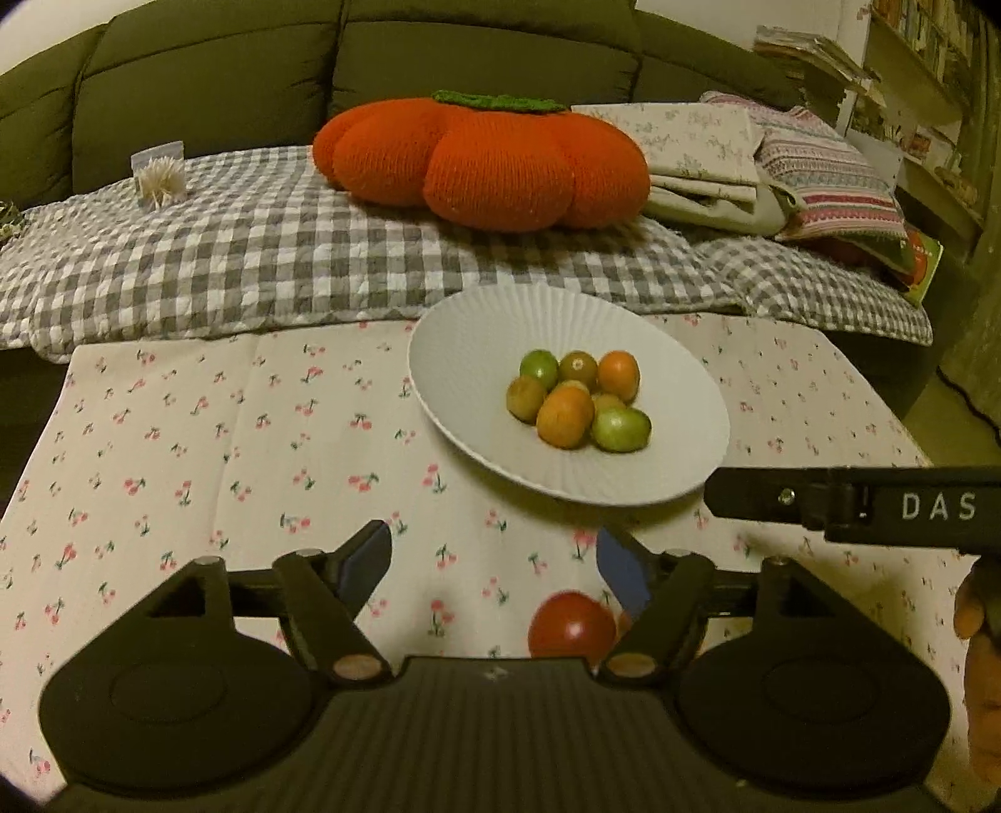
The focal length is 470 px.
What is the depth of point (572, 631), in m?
0.178
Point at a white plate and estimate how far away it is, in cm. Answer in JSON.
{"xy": [470, 343], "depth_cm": 31.6}
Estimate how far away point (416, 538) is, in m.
0.234
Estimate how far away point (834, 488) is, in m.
0.092
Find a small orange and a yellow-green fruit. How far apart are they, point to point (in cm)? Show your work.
Small orange: pixel (617, 368), depth ≈ 30.0 cm
Yellow-green fruit: pixel (526, 393), depth ≈ 28.1 cm
Difference in the image plane ≈ 6.4 cm
Depth difference = 30.0 − 28.1 = 1.9 cm
Total distance = √(difference in the image plane² + depth difference²) = √(6.4² + 1.9²) = 6.7 cm
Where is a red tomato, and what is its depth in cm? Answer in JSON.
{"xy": [571, 625], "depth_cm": 17.9}
